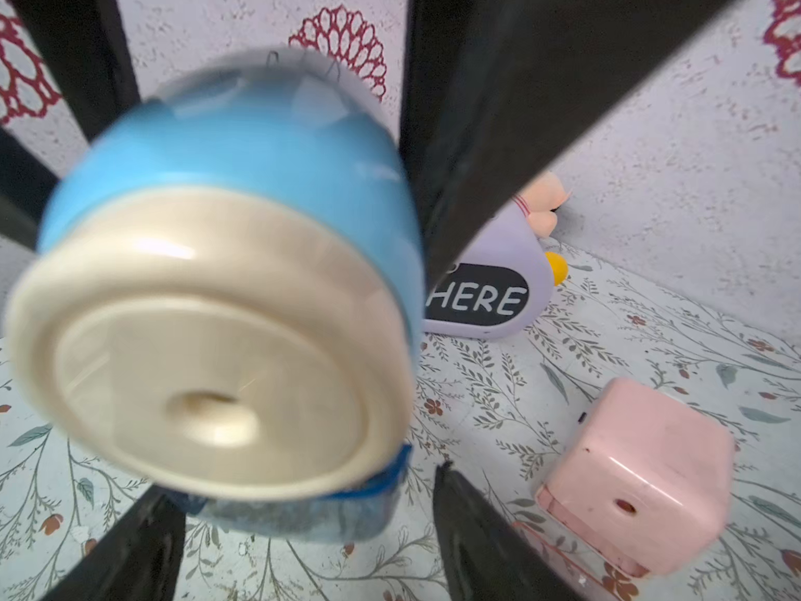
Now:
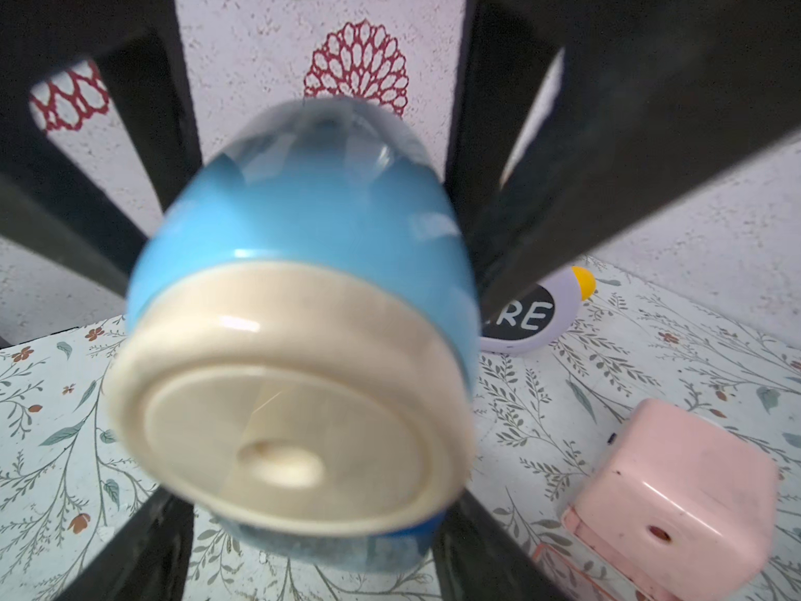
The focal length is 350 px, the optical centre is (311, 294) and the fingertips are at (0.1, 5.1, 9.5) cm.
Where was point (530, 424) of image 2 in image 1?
[505, 407]
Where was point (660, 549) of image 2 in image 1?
[626, 521]
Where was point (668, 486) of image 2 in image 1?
[633, 460]
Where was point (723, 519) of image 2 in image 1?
[684, 489]
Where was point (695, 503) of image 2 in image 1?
[657, 475]
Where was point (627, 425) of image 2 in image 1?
[596, 404]
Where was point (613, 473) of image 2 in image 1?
[582, 450]
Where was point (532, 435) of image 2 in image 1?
[507, 418]
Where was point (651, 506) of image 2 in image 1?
[617, 480]
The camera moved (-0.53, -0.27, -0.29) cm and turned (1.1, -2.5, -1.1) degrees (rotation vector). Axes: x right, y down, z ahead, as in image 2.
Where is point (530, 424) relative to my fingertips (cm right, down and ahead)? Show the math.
Match in image 1: (505, 407)
Lens distortion: small
Without the rotation = (505, 407) rotated by (-1.1, 2.5, 1.1) degrees = (524, 421)
Disparity in x = 524 − 530 = -6 px, too small to triangulate
Estimated depth ≈ 27.0 cm
Right of the camera ≈ 17.0 cm
Down from the camera ≈ 9.4 cm
From the fingertips = (right, down, depth) − fingertips = (17.0, 9.4, 27.0) − (0.1, 5.1, 9.5) = (16.9, 4.3, 17.5) cm
Between the fingers? no
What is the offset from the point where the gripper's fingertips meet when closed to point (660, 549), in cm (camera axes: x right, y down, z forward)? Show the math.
Match in image 1: (626, 521)
Lens distortion: small
Without the rotation = (626, 521) rotated by (-1.1, 2.5, 1.1) degrees = (655, 547)
Disparity in x = 655 − 660 = -5 px, too small to triangulate
Estimated depth ≈ 15.9 cm
Right of the camera ≈ 16.0 cm
Down from the camera ≈ 10.9 cm
From the fingertips = (right, down, depth) − fingertips = (16.0, 10.9, 15.9) − (0.1, 5.1, 9.5) = (15.9, 5.8, 6.4) cm
Between the fingers? no
